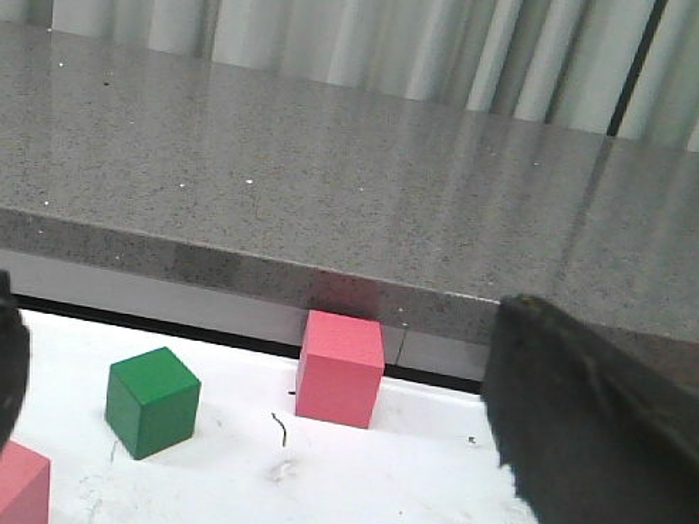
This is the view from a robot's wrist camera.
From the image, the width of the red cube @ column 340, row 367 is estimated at 6.2 cm.
